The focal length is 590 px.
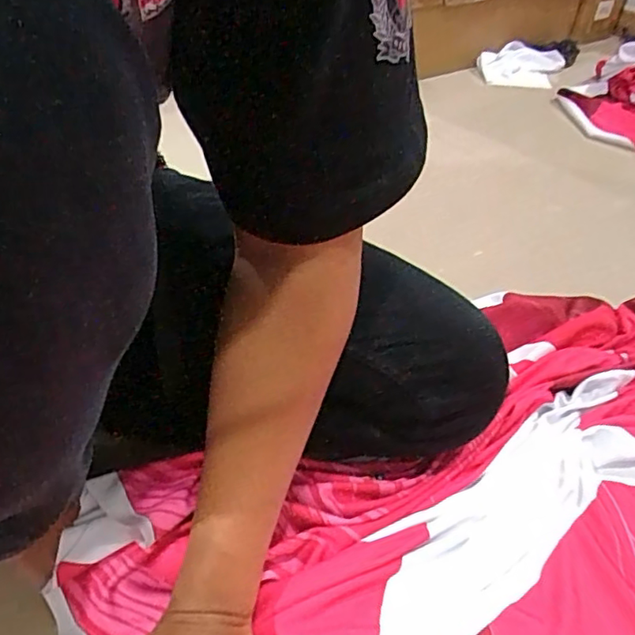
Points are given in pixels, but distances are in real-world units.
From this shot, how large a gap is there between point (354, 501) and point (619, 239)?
944mm

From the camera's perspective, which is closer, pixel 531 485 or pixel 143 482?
pixel 143 482

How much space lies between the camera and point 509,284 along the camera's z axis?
1338 mm

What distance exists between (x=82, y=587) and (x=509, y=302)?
19.60 inches

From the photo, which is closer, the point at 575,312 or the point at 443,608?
the point at 443,608

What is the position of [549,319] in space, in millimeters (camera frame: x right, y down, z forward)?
(251, 2, 640)

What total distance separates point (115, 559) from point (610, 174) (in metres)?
1.198

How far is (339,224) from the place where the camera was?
0.345 meters

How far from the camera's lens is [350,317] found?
38.2 centimetres

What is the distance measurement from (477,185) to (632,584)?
3.556 ft

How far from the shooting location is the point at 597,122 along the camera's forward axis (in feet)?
3.502

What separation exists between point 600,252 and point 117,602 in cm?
111.3

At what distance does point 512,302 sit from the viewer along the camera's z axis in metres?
0.658

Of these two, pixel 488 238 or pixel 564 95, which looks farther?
pixel 488 238

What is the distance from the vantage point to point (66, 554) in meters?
0.405

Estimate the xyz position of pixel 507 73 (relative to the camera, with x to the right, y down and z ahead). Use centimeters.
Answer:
(38.2, -49.2, 119.2)

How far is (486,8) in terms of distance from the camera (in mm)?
1240

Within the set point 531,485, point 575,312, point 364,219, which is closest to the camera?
point 364,219

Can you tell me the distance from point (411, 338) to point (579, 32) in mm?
1135

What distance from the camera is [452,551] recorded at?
1.519 ft

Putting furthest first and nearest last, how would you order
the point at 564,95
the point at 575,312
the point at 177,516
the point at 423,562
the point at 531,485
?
the point at 564,95
the point at 575,312
the point at 531,485
the point at 423,562
the point at 177,516

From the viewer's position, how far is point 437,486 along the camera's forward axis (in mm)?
492

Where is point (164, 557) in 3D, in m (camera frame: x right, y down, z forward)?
(-0.110, 0.173, 0.426)
